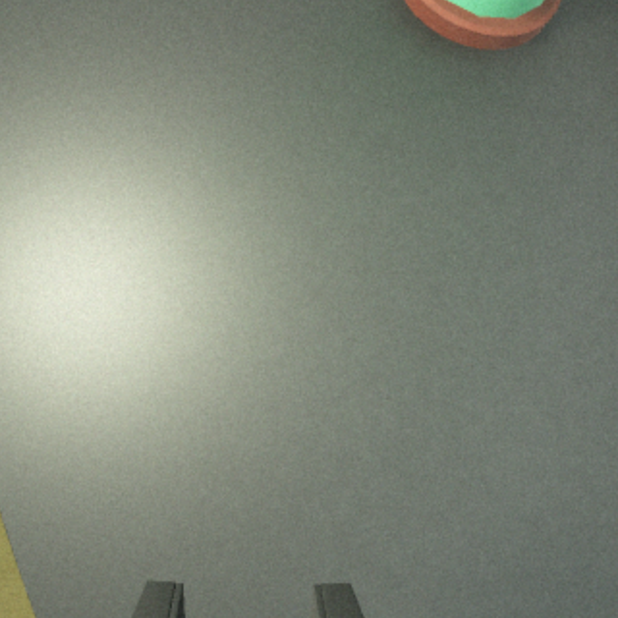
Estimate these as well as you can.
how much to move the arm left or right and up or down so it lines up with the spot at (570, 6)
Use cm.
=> right 17.7; up 23.0
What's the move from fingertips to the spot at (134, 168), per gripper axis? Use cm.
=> left 5.8; up 12.7; forward 16.7
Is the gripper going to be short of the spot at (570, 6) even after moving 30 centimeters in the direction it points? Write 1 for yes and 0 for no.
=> 0
